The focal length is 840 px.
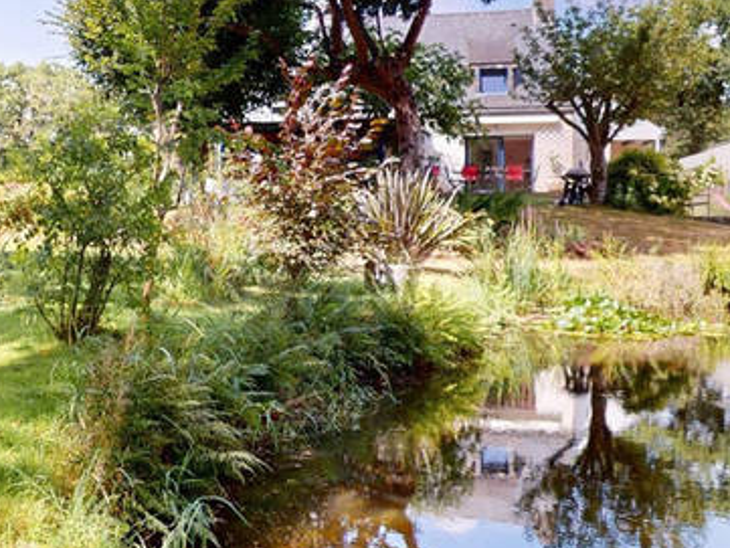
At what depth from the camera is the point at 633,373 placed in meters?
8.50

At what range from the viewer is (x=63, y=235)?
5.31 m

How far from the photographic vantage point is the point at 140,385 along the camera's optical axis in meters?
4.24

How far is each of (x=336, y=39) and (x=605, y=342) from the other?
9609 mm

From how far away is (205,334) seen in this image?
18.6ft

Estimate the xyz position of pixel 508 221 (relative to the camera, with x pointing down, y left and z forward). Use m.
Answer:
(-1.07, -2.51, 16.09)

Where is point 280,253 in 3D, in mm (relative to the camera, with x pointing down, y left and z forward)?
(-249, 961, 8623)

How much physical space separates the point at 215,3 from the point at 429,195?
7.52 meters

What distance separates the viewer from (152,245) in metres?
5.34

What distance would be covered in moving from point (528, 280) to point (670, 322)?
1.76 m

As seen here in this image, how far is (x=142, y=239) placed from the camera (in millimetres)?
5340

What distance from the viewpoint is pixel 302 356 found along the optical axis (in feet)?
20.3

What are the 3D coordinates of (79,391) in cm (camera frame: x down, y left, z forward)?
(59, 150, 419)

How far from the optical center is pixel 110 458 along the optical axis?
3872 millimetres

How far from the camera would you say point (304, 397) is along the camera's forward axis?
5.92m

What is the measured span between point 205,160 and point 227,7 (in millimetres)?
2659

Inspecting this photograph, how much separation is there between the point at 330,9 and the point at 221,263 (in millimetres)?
10341
